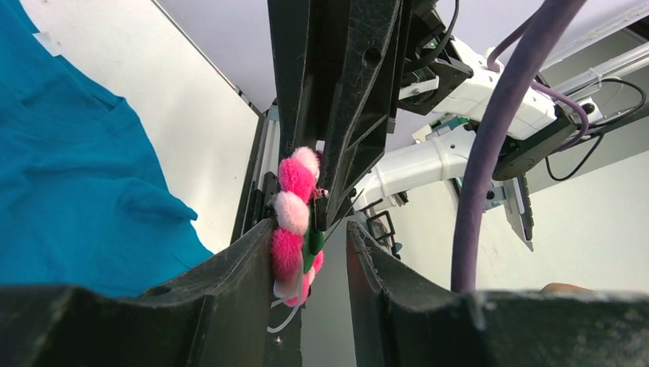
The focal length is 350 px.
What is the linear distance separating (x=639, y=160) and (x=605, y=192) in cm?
28.2

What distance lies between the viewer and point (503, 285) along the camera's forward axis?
2.24 meters

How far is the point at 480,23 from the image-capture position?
0.64 m

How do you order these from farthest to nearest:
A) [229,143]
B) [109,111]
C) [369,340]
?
[229,143]
[109,111]
[369,340]

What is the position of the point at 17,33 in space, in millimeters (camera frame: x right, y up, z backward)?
(-287, 140, -320)

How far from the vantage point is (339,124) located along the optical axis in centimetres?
15.8

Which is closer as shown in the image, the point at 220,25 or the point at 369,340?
the point at 369,340

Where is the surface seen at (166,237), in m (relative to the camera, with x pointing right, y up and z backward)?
(-0.172, -0.058, -0.372)

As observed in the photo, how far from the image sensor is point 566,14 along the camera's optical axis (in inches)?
3.03

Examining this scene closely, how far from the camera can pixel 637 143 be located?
220.3cm

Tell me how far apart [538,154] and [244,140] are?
0.45m

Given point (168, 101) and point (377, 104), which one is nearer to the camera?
point (377, 104)

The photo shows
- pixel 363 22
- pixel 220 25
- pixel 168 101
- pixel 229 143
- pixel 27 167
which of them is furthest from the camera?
pixel 220 25

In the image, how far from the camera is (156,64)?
0.49 meters

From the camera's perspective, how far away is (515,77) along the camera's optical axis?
8.5 cm

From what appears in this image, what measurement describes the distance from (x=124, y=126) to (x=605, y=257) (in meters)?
2.54

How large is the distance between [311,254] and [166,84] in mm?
436

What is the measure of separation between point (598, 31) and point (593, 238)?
1841mm

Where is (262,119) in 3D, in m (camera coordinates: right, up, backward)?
(-0.127, 0.131, -0.705)

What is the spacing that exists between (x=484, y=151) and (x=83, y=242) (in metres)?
0.33

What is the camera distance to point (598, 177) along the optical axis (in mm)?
2222

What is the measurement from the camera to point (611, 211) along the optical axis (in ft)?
6.90
